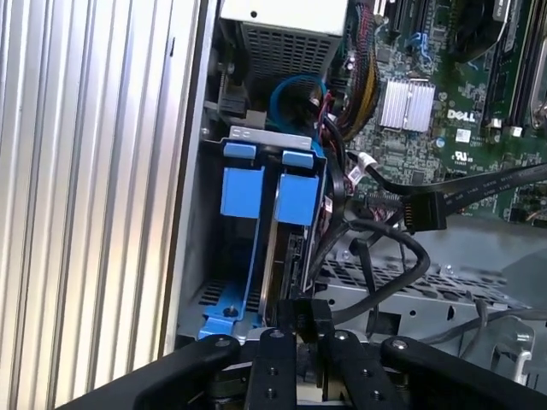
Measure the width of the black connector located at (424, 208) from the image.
Roughly 1.5cm.
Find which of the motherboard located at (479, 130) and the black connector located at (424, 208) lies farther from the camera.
The motherboard is the farther one.
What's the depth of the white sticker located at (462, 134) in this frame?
The depth is 31.2cm.
